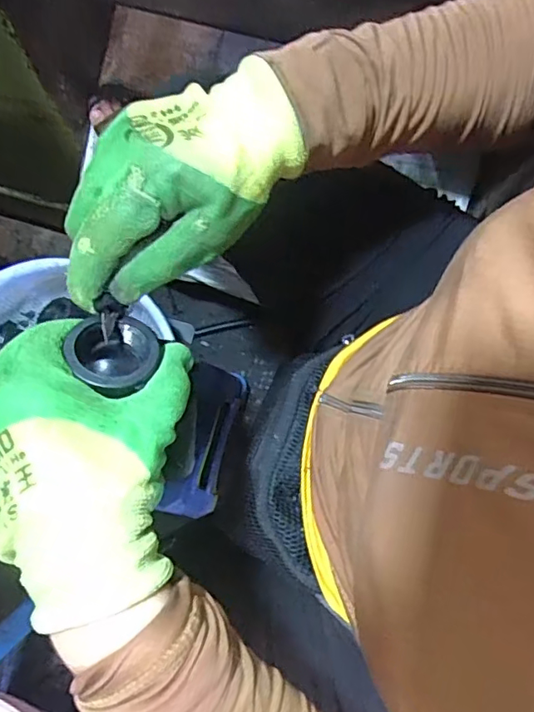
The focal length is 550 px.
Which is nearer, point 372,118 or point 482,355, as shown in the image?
point 482,355

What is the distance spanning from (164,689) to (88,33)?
38.31 inches

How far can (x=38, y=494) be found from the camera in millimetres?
225

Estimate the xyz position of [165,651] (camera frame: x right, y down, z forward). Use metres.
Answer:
(-0.041, 0.121, 0.224)

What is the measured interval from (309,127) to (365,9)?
0.278 m

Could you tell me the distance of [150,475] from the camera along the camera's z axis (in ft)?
0.787

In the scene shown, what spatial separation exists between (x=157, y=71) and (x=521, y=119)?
690mm

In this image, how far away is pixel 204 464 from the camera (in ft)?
3.101

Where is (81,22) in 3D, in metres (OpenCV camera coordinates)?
(-0.295, -0.533, 0.874)

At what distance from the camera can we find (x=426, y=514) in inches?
7.85

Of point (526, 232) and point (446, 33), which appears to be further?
point (446, 33)

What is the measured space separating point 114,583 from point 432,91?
295mm

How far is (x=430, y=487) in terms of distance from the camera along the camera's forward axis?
20.3cm

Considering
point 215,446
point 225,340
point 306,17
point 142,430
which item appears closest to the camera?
point 142,430

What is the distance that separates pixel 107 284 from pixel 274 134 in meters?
0.110

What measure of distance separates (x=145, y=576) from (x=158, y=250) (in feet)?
0.489

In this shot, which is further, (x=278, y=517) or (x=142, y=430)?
(x=278, y=517)

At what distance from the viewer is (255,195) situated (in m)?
0.274

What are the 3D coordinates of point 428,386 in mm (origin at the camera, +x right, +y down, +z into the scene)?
(67, 13, 226)

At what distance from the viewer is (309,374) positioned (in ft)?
1.375

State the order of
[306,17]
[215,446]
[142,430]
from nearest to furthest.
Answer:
[142,430] < [306,17] < [215,446]

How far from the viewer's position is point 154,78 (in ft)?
2.884

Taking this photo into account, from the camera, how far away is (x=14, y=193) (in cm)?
113.2
